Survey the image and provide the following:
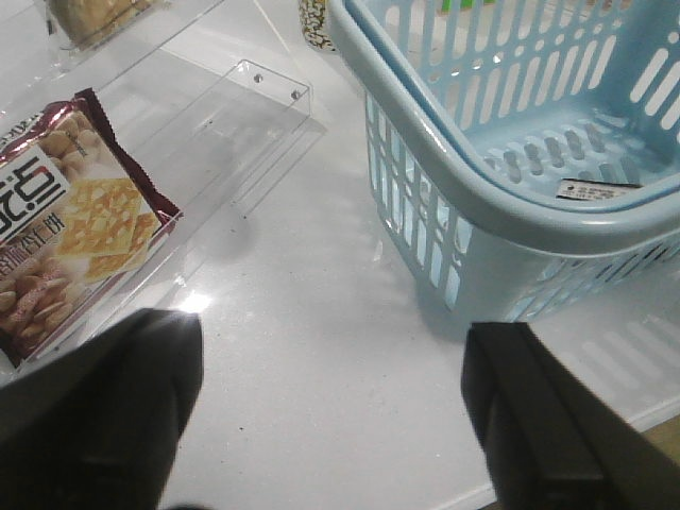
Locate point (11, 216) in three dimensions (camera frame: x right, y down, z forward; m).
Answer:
(-0.190, -0.009, 0.304)

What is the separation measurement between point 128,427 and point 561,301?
33.5 centimetres

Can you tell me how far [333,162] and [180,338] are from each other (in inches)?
14.90

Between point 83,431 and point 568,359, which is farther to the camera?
point 568,359

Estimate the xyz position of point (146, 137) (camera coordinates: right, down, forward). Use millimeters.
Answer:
(-181, -87, 487)

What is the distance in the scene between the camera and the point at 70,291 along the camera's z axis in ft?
1.141

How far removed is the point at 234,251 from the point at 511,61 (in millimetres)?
273

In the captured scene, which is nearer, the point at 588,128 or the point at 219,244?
the point at 219,244

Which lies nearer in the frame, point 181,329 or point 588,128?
point 181,329

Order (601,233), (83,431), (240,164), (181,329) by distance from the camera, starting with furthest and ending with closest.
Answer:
(240,164), (601,233), (181,329), (83,431)

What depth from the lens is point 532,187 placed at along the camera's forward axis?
441 mm

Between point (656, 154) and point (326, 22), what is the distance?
33.3 centimetres

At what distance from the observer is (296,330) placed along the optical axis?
1.221 feet

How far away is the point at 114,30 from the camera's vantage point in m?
0.378

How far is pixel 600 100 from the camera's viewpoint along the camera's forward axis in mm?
495

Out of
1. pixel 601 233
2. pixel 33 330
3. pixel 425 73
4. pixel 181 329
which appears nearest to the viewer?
pixel 181 329

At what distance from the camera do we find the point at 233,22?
0.594 meters

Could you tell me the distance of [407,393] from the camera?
345mm

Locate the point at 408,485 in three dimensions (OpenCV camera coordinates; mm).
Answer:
(40, 152, 314)

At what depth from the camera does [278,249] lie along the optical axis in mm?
414

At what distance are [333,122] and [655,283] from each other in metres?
0.300

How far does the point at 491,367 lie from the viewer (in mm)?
93

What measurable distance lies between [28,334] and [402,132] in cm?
26.7
